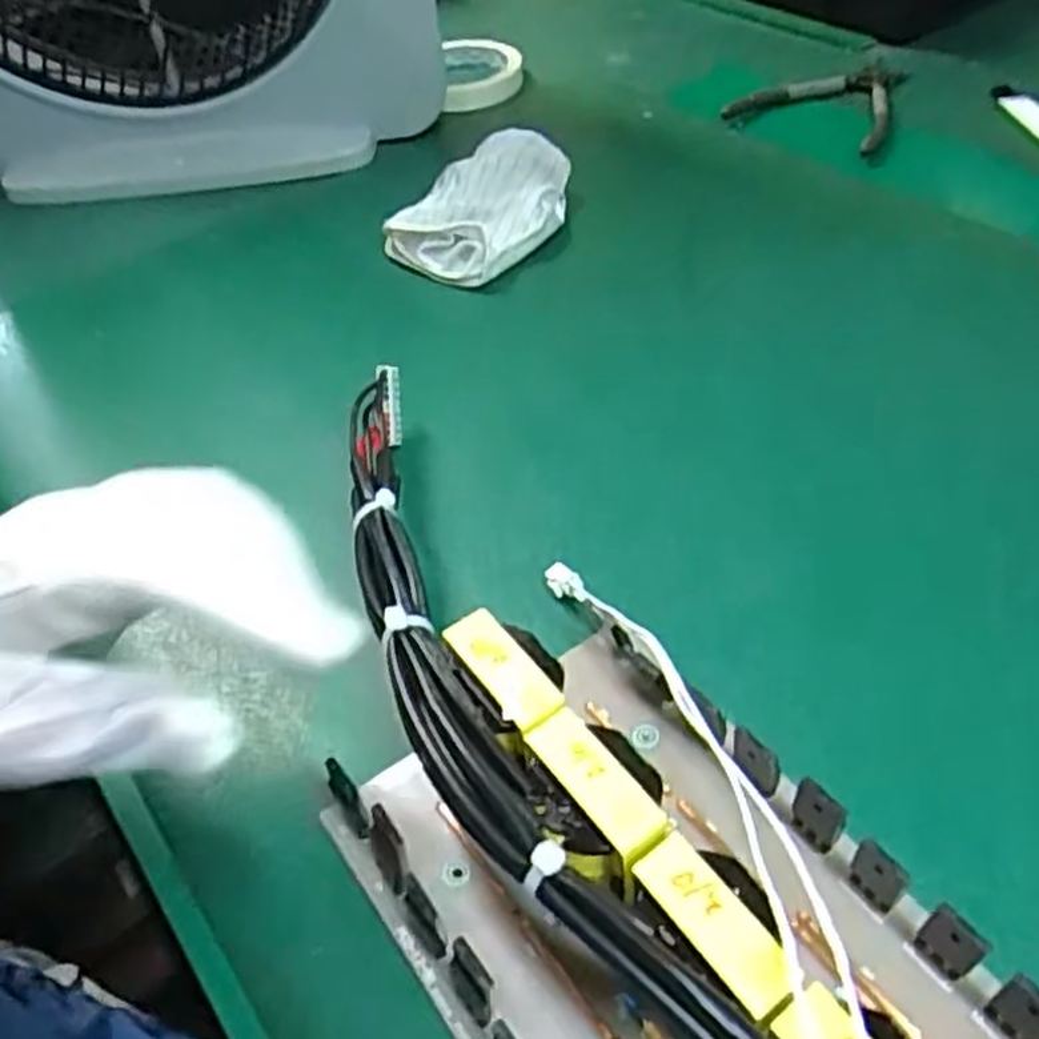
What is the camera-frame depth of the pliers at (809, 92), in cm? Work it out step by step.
Opposite edges: (725, 105), (884, 147)
Real size parallel to the image plane ≈ 11.4 cm
Size in pixels = √((884 − 725)² + (147 − 105)²) = 164 px
Focal length ≈ 930 px
Depth = focal length × real size ÷ size in pixels = 930 × 11.4 ÷ 164 = 64.6 cm
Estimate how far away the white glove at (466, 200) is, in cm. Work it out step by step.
Opposite edges: (417, 273), (559, 147)
Real size parallel to the image plane ≈ 11.3 cm
Size in pixels = √((559 − 417)² + (273 − 147)²) = 190 px
Depth = focal length × real size ÷ size in pixels = 930 × 11.3 ÷ 190 = 55.3 cm
